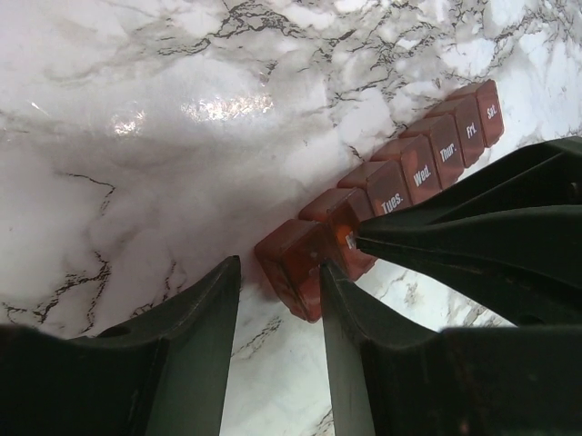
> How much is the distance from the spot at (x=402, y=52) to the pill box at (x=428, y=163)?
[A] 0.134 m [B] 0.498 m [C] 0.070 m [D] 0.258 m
[C] 0.070 m
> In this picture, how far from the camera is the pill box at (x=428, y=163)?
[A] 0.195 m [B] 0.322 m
[A] 0.195 m
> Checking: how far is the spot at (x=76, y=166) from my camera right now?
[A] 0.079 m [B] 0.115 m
[B] 0.115 m
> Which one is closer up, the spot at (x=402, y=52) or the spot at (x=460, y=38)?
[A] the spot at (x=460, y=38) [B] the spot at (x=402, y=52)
[B] the spot at (x=402, y=52)
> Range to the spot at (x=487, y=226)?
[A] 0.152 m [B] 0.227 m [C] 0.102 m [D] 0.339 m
[C] 0.102 m
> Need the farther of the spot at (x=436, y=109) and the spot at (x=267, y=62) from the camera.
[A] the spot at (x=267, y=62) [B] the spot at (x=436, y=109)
[B] the spot at (x=436, y=109)
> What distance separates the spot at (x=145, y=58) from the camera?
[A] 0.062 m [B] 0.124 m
[B] 0.124 m
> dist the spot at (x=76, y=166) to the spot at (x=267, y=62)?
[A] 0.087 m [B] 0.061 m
[A] 0.087 m
